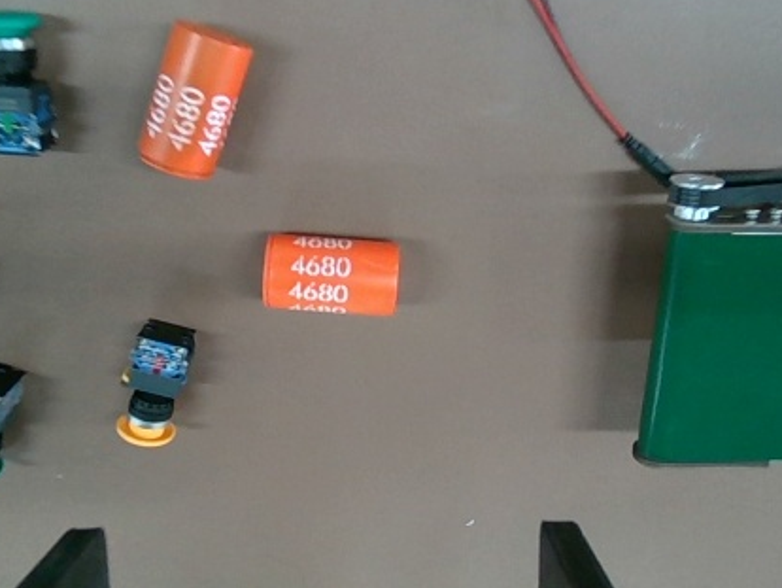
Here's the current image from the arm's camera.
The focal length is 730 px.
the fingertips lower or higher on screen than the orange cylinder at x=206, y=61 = lower
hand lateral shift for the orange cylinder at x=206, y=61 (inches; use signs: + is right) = -3.2
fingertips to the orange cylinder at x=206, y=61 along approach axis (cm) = 24.3
